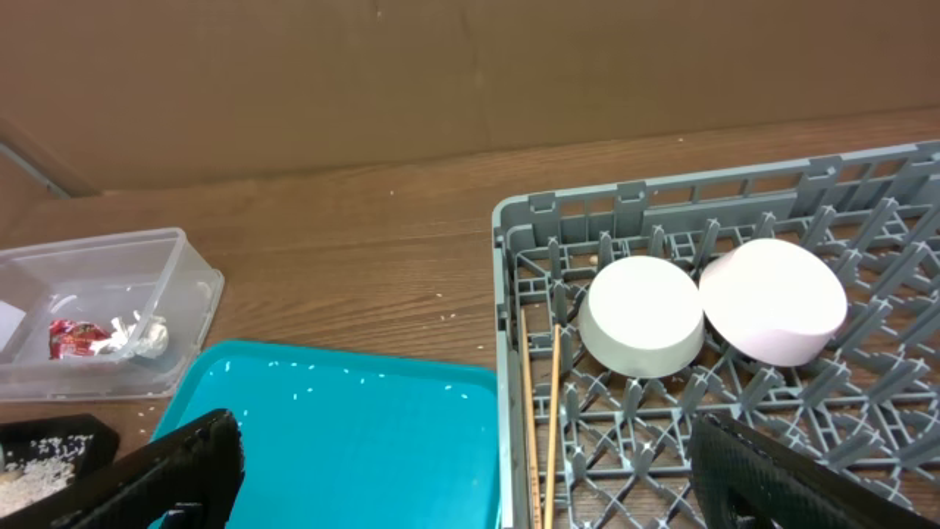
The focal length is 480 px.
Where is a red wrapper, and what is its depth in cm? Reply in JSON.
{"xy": [74, 335], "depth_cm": 63.7}
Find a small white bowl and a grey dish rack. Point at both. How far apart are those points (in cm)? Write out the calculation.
Small white bowl: pixel (641, 321), depth: about 42.3 cm
Grey dish rack: pixel (846, 409), depth: about 42.3 cm
Offset in the image plane: about 20.2 cm
Depth offset = 42.3 - 42.3 = 0.0 cm
Distance = sqrt(offset in the image plane^2 + depth offset^2) = sqrt(20.2^2 + 0.0^2) = 20.2 cm
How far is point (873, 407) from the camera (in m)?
0.413
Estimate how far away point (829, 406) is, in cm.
42.9
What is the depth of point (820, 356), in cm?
45.4
